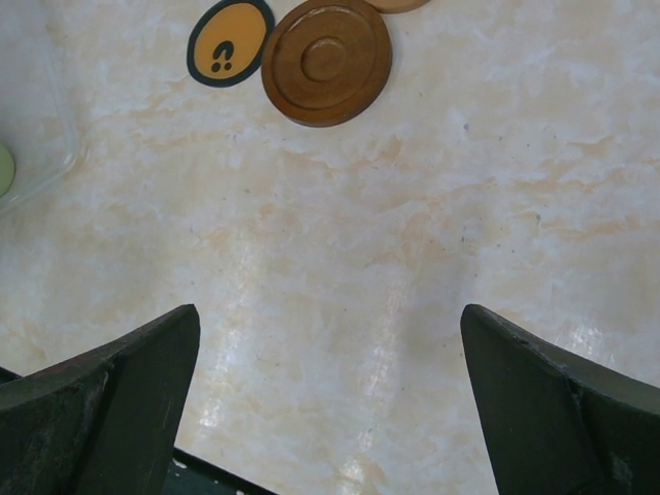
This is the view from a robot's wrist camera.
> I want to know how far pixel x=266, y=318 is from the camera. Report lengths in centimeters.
Approx. 35.8 centimeters.
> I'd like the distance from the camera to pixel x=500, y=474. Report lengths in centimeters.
Approx. 11.2 centimeters.
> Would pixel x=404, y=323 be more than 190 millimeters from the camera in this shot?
Yes.
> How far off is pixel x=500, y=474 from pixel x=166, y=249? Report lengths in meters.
Approx. 0.345 meters.
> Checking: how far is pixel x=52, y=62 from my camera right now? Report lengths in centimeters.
Approx. 47.0 centimeters.
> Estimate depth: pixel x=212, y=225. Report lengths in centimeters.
Approx. 38.4 centimeters.
